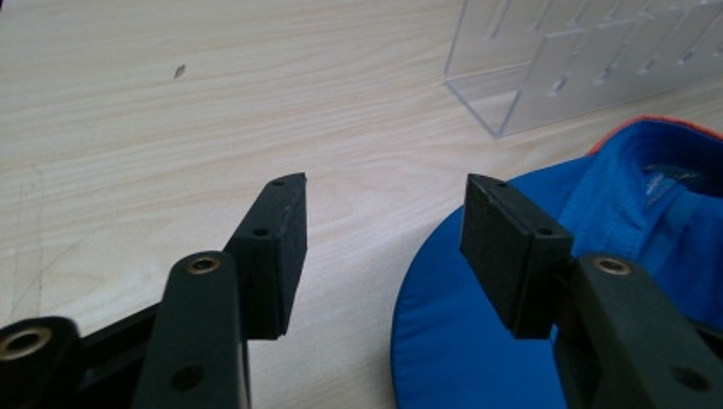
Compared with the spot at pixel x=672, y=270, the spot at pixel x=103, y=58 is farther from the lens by 9 centimetres.
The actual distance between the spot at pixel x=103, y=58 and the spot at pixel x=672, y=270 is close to 35 centimetres.
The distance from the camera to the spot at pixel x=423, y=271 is 14 centimetres.
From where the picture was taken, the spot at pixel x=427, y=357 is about 13 centimetres away.
